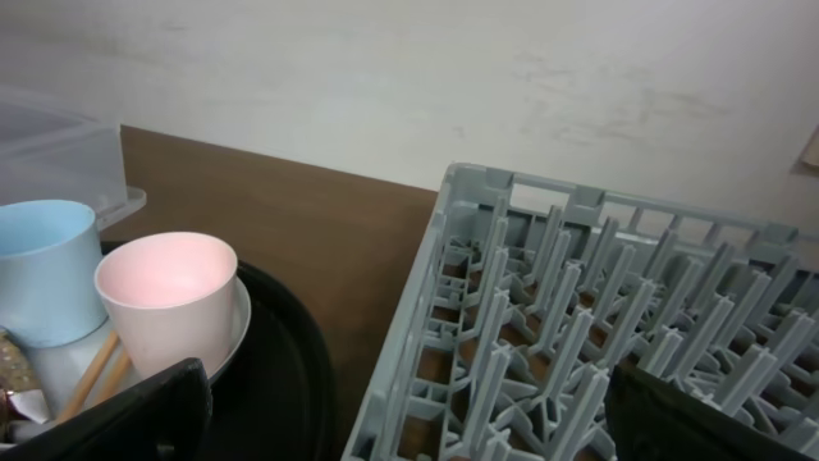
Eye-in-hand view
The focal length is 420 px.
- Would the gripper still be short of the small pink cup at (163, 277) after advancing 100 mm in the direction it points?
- Yes.
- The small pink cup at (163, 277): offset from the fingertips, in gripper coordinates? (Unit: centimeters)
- Left 16.4 cm, down 7.3 cm, forward 16.6 cm.
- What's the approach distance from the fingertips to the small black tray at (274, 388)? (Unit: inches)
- 5.7 in.
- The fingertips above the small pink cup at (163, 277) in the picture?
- No.
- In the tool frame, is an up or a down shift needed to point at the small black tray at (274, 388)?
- Down.
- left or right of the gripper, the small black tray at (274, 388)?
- Left.
